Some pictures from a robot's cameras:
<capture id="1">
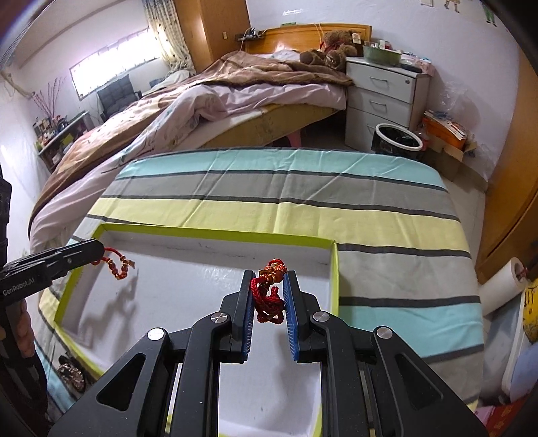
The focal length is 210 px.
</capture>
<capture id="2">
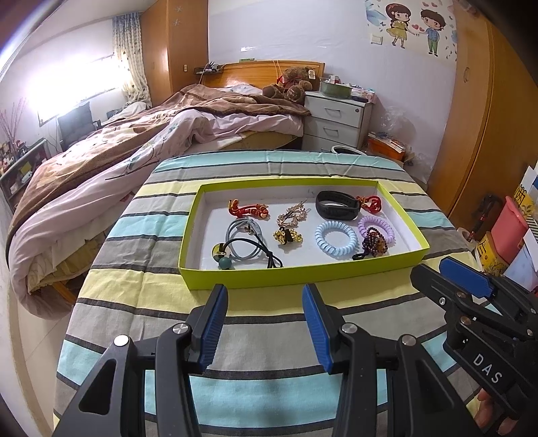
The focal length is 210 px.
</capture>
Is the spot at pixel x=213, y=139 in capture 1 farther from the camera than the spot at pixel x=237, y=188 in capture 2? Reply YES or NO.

YES.

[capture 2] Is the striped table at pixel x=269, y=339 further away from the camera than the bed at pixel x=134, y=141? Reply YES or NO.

NO.

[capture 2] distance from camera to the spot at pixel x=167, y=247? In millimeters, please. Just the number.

231

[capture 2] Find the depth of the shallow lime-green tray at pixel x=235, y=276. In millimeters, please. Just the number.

179

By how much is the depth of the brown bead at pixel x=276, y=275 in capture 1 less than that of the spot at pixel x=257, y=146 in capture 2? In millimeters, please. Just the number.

908

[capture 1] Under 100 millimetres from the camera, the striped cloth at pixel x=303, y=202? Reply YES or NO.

NO.

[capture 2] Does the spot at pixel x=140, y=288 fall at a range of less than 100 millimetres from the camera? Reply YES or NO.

NO.

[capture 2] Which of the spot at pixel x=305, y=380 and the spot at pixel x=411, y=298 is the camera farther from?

spot at pixel x=411, y=298

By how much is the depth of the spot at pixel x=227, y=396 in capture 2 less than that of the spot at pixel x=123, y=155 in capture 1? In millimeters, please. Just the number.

384

